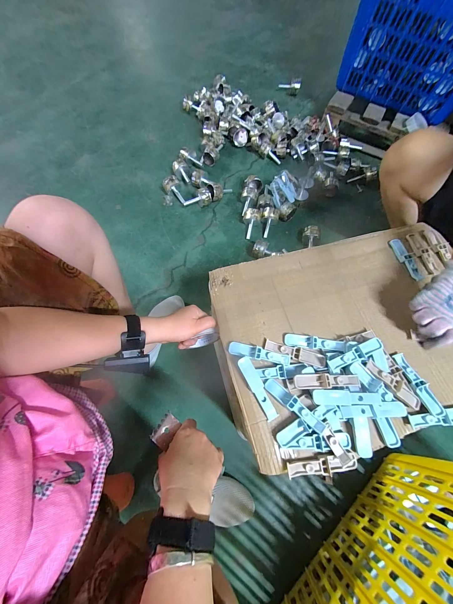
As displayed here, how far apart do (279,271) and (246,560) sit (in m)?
0.669

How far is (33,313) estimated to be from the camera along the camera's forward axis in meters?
0.313

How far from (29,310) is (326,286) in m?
0.480

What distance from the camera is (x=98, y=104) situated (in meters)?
1.157

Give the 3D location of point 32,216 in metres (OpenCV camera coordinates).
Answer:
(-0.261, -0.115, 0.312)

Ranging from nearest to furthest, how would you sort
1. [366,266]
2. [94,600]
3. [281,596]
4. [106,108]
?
[94,600], [366,266], [281,596], [106,108]

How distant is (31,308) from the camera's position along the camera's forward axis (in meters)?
0.319

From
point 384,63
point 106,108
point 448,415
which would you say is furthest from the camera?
point 106,108

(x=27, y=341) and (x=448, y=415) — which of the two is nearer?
(x=27, y=341)

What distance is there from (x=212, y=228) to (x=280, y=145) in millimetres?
494

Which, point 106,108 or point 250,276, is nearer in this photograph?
point 250,276

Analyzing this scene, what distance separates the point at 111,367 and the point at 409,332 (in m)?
0.523

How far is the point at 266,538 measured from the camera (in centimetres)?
55.2

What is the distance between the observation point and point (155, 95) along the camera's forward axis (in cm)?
111.7

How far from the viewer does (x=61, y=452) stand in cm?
28.4

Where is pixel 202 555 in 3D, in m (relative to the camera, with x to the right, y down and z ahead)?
(-0.022, 0.233, 0.212)

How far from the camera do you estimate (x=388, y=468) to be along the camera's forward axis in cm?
57.7

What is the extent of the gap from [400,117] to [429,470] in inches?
49.96

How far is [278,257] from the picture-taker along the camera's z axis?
47.2 cm

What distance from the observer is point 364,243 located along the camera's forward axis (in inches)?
19.50

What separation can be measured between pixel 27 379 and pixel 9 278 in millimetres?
138

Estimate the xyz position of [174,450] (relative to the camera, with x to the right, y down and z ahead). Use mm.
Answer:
(-68, 191, 300)

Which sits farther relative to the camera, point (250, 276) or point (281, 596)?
point (281, 596)
